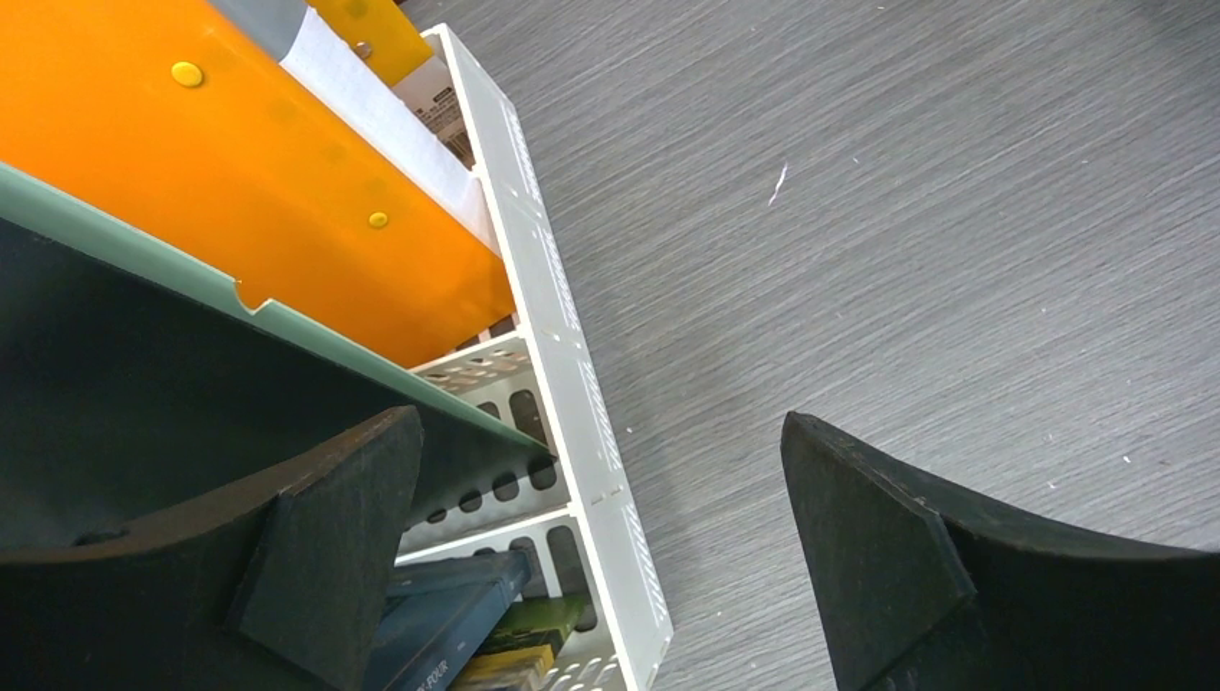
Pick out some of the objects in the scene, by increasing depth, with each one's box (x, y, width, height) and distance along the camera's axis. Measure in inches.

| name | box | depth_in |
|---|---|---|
| dark green folder | [0, 166, 550, 382] | 6.7 |
| orange folder | [0, 0, 514, 367] | 7.7 |
| white plastic basket | [397, 24, 276, 667] | 10.3 |
| dark blue book | [363, 553, 166, 138] | 10.4 |
| dark blue book | [387, 551, 144, 48] | 13.1 |

